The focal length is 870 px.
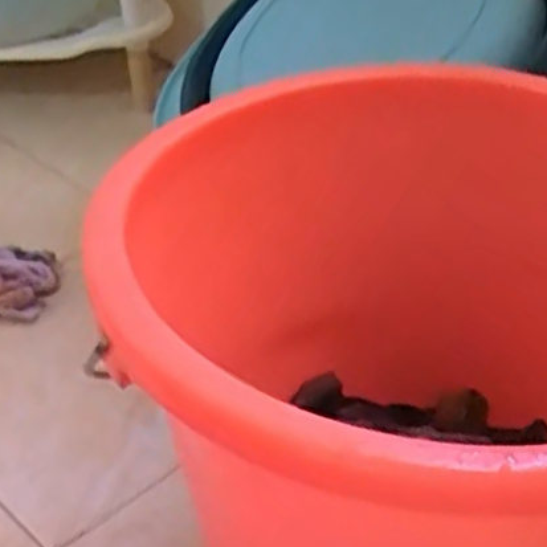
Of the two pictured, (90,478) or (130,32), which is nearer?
(90,478)

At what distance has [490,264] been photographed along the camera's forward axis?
60.4 cm

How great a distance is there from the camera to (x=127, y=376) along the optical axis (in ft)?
1.096

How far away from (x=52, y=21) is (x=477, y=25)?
0.570 meters

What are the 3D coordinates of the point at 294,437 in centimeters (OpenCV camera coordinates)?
(0.7, 5.5, 28.8)

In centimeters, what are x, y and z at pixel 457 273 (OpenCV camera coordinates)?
(13.2, 0.0, 61.9)

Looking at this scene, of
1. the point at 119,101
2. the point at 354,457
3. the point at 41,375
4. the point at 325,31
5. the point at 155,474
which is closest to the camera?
the point at 354,457

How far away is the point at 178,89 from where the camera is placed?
78.9 centimetres

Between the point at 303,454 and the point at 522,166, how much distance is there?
12.46 inches

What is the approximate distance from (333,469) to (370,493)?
0.047ft

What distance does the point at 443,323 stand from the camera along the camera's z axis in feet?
2.109

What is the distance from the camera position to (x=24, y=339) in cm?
80.6

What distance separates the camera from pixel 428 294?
0.636m

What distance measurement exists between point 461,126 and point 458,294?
14.2 centimetres

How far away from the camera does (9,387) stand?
73.7 centimetres

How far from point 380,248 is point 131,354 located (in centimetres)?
32.5

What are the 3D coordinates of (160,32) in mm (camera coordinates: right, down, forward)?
(-141, -303, 1134)

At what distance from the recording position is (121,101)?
1.121m

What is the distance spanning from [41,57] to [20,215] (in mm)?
224

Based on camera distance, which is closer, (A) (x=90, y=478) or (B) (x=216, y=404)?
(B) (x=216, y=404)

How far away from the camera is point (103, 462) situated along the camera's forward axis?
67.5 cm

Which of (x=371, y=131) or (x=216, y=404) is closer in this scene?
(x=216, y=404)

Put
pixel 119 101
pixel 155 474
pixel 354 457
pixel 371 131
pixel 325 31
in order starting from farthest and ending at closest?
pixel 119 101 > pixel 325 31 > pixel 155 474 > pixel 371 131 > pixel 354 457
